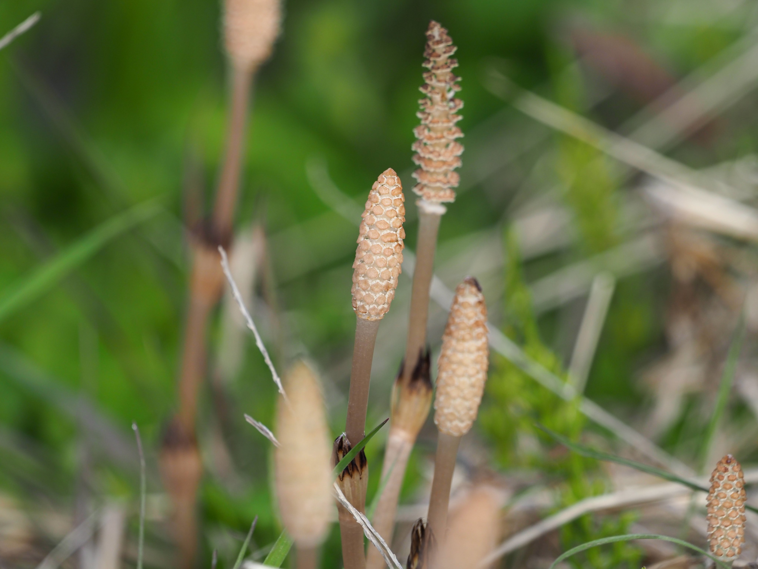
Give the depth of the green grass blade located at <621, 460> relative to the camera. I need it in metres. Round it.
0.18m.
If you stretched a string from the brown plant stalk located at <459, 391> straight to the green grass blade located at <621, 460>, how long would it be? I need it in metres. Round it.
0.04m.
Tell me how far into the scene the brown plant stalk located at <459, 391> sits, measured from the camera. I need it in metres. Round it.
0.16m.
